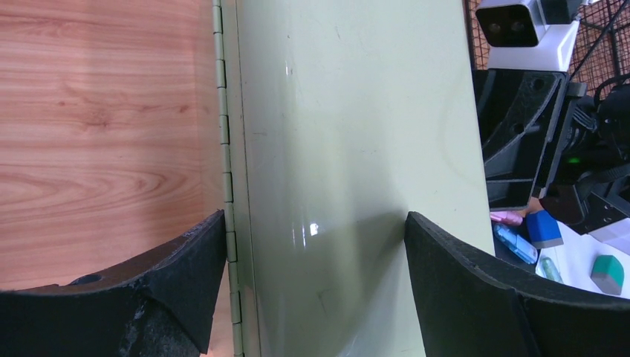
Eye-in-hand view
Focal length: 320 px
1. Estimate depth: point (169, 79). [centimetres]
Approximately 28.4 cm.
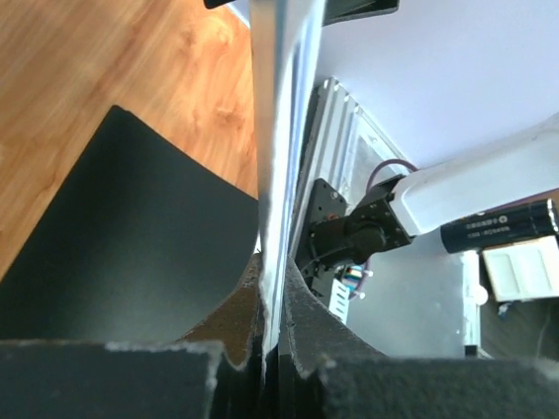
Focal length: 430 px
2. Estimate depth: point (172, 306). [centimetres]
Approximately 39.9 cm.
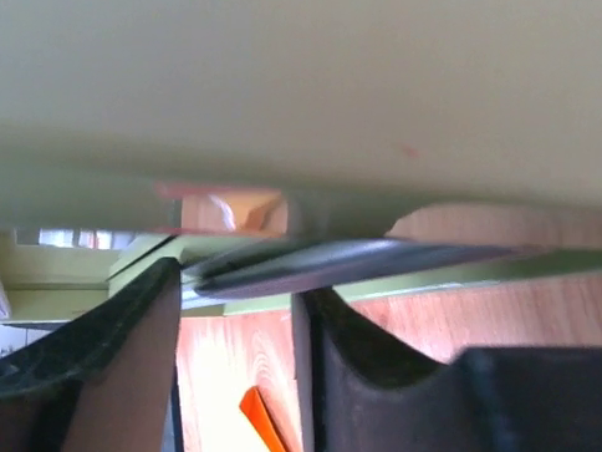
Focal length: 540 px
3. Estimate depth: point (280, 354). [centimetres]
Approximately 26.8 cm.
